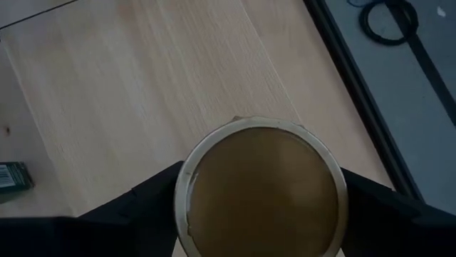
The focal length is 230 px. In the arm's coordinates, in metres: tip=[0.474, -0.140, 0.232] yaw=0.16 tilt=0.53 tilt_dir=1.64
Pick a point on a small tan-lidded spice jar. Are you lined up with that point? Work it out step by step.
Small tan-lidded spice jar: pixel (261, 187)
Spot straight below the gripper: (252, 168)
Offset right in the picture ≈ -0.001 m
Offset up in the picture ≈ -0.006 m
Picture right, in the arm's axes = (cos(yaw), sin(yaw)) = (cos(0.16), sin(0.16)) = (0.987, 0.159)
Picture up, in the arm's axes = (-sin(yaw), cos(yaw)) = (-0.159, 0.987)
Move = offset right · picture right + offset up · picture up = -0.001 · (0.987, 0.159) + (-0.006) · (-0.159, 0.987) = (0.000, -0.006) m
Target = tip + move = (0.474, -0.140) + (0.000, -0.006) = (0.474, -0.146) m
Distance to move = √(0.000² + (-0.006)²) = 0.006 m
Lined up (within 0.02 m)? 0.006 < 0.02, so yes
